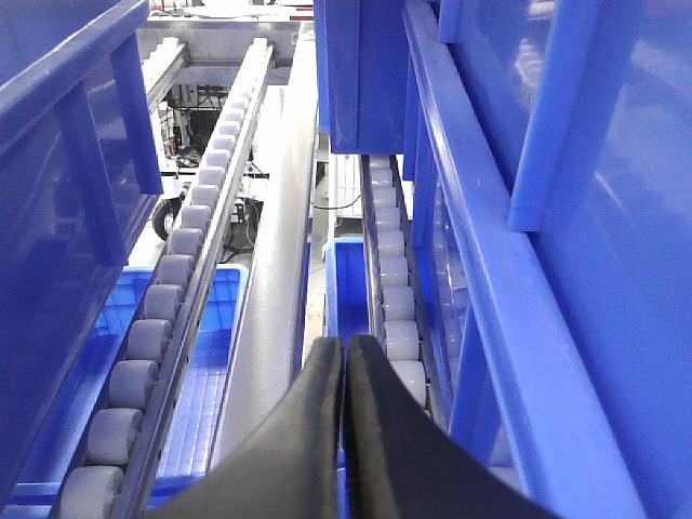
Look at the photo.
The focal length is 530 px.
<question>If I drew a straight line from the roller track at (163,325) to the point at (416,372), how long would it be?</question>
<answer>about 6.8 inches</answer>
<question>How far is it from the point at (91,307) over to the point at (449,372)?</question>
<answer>about 9.3 inches</answer>
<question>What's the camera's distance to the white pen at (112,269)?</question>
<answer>I can't find the white pen in this picture.</answer>
